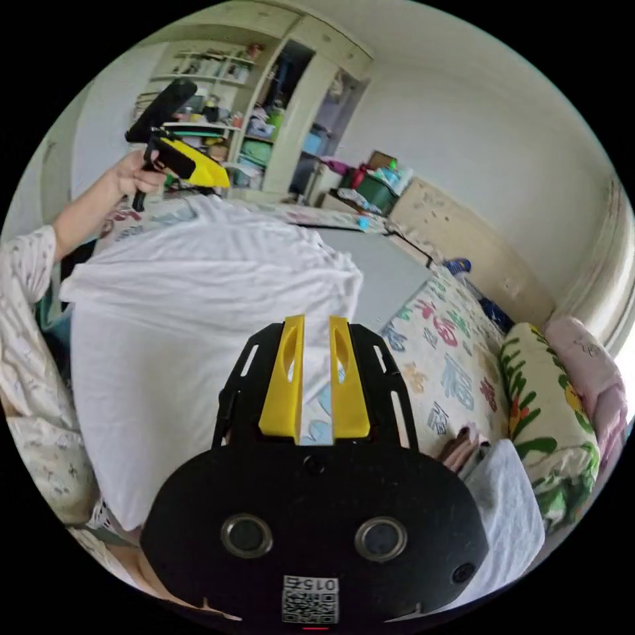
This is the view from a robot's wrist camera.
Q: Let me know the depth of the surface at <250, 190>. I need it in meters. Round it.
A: Estimated at 2.87 m.
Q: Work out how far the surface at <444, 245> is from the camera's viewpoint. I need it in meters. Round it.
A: Estimated at 2.20 m.
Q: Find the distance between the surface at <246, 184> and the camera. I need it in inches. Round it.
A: It's 111 in away.
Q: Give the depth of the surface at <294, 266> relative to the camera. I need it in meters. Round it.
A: About 0.63 m from the camera.
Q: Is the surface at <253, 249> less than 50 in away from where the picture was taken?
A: yes
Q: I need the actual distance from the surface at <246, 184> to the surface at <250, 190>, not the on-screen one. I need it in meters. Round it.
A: Close to 0.16 m.
